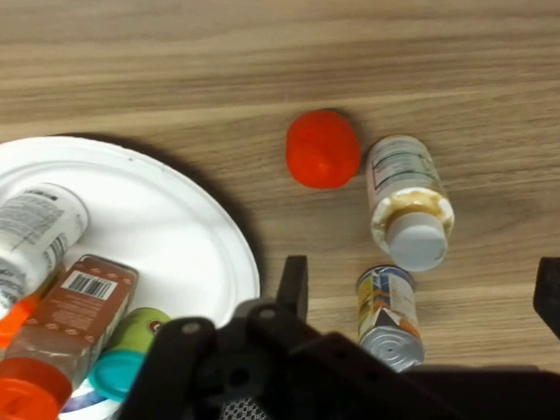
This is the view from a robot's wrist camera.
Input: Hey, how wide's the bottle seen at (x=412, y=223) in centimeters? A rough figure will do.
Output: 4 cm
Input: From the camera's point of view, is the teal lid seen at (x=116, y=368) or the bottle seen at (x=412, y=223) farther away?
Output: The teal lid
Input: Camera-to-barcode seen at (x=82, y=283) range in centimeters? A rough figure will do.
Output: 29 cm
